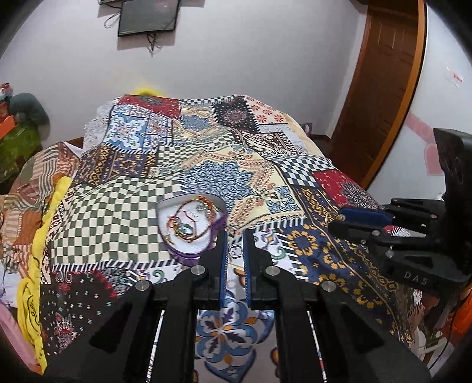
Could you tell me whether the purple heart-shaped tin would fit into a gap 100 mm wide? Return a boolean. True
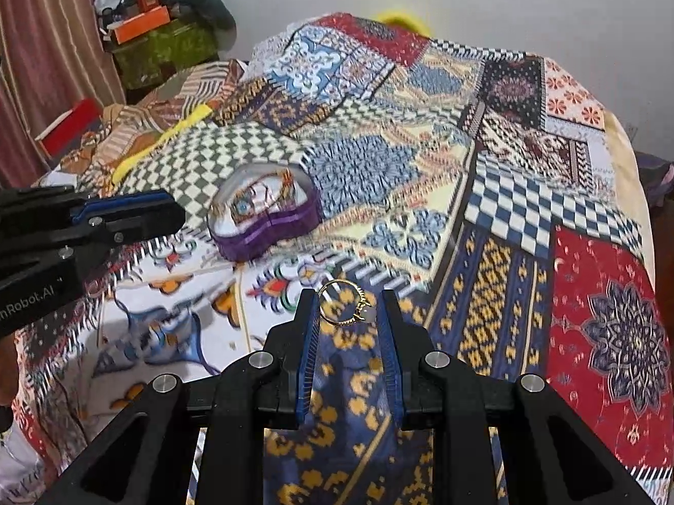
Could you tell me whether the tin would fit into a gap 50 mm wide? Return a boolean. False
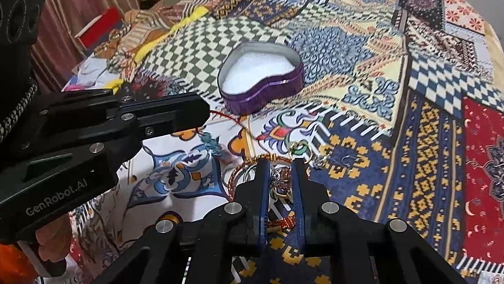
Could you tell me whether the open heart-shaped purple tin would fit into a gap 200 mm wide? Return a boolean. True
